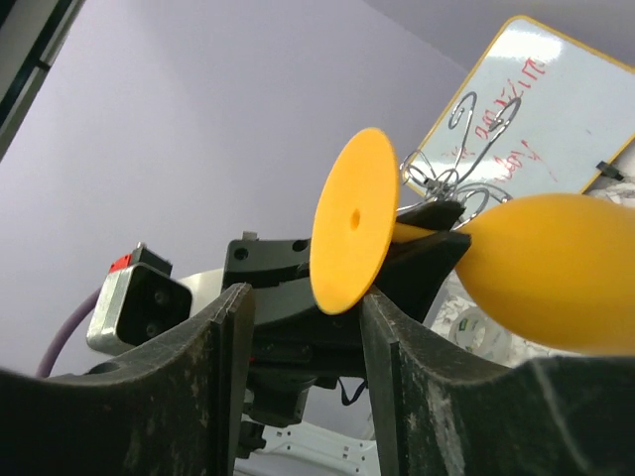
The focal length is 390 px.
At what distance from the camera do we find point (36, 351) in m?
0.746

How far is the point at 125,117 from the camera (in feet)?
2.445

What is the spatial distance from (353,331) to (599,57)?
2.259 feet

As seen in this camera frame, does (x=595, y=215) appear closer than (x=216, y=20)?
Yes

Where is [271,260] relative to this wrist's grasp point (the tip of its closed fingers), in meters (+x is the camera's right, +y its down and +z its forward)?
(-0.019, -0.010, 0.050)

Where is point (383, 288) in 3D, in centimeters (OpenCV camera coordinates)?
(2.8, 2.1, 17.3)

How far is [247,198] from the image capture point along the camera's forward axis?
0.811 m

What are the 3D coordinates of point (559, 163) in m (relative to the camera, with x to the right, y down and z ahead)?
(0.407, -0.133, 0.657)

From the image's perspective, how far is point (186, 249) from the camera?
2.596 feet

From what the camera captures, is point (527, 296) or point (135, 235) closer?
point (527, 296)

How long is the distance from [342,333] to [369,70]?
780 mm

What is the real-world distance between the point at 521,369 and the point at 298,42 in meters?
0.885

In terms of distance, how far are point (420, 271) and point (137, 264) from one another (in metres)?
0.134

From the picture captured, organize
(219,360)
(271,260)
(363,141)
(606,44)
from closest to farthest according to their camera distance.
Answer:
1. (219,360)
2. (363,141)
3. (271,260)
4. (606,44)

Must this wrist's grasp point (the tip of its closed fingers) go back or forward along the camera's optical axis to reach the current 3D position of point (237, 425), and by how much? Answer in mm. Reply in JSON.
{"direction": "back", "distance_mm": 35}

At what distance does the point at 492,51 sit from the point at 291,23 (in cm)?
40.1

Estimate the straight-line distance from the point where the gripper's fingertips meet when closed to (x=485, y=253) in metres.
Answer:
0.080

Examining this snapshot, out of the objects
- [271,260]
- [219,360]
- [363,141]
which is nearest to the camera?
[219,360]

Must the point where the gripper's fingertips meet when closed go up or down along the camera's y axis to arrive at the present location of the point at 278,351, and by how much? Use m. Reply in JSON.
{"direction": "down", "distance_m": 0.036}

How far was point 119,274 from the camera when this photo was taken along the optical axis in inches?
7.49

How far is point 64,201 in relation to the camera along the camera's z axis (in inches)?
28.93

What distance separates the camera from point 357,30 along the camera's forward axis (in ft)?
2.733

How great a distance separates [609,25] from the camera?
0.613 metres

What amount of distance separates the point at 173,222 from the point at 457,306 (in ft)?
2.034

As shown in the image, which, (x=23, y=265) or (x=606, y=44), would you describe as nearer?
(x=606, y=44)

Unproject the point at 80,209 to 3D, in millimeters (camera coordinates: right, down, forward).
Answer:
(-461, -60, 742)

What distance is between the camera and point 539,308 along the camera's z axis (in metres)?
0.164
